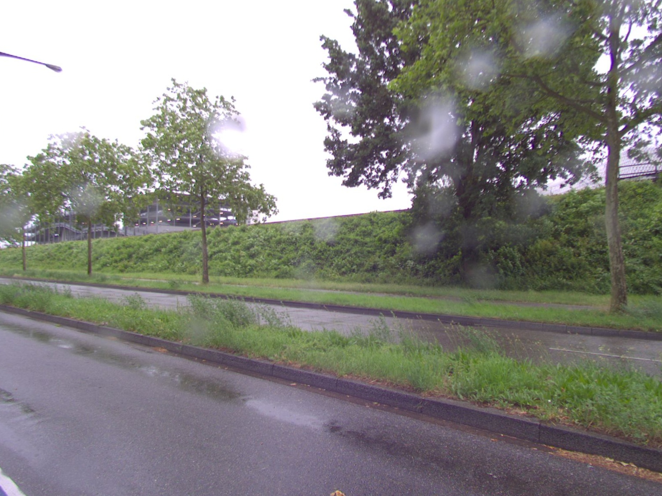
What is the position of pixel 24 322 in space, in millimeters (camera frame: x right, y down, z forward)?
(-7539, 1767, 10293)

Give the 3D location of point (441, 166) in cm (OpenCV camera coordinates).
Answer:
(485, -349, 1936)

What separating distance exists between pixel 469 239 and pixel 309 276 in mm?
12840

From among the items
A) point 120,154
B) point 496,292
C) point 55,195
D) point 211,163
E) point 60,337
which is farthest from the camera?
point 120,154

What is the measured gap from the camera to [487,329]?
11576 millimetres

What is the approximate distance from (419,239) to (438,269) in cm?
324

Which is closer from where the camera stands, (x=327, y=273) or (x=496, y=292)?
(x=496, y=292)

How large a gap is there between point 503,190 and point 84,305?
58.4 ft

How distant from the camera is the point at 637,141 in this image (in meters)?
14.2

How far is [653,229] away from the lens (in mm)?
22382

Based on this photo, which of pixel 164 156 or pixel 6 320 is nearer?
pixel 6 320

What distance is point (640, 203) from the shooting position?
25306mm

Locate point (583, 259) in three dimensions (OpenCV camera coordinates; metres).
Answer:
(12.77, 0.56, 22.67)

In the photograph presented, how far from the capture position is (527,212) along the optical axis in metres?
20.0

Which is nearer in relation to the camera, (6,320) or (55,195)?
(6,320)

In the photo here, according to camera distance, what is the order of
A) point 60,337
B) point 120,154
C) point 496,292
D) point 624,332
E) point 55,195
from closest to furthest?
point 60,337
point 624,332
point 496,292
point 55,195
point 120,154

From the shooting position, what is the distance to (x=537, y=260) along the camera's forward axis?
24.3m

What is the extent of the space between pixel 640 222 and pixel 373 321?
19.9m

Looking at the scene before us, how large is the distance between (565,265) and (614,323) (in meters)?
14.3

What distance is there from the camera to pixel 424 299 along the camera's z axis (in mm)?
16802

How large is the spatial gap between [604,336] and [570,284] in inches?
495

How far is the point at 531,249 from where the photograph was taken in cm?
2547

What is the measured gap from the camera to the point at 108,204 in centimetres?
2920
